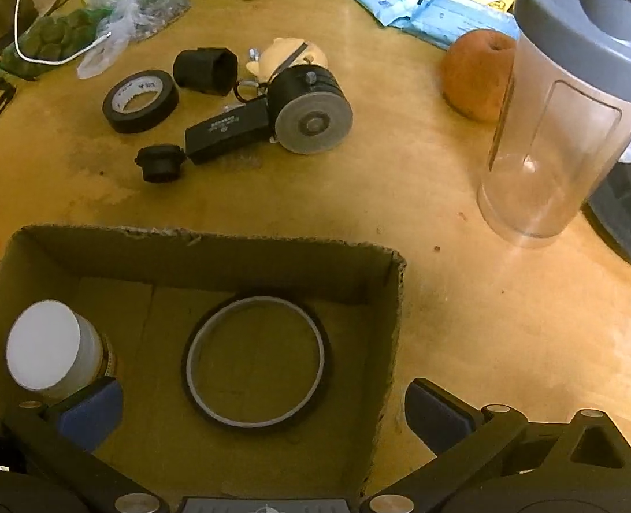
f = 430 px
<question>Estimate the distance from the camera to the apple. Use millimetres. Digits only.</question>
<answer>295</answer>
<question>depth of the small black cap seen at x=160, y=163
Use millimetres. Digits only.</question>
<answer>302</answer>
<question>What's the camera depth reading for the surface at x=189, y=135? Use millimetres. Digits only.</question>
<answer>320</answer>
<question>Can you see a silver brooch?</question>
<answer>no</answer>
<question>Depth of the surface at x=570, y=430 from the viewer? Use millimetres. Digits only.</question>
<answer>78</answer>
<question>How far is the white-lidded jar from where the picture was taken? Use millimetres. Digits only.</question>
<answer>196</answer>
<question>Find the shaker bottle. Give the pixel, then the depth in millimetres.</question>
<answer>x=578, y=90, 159 mm</answer>
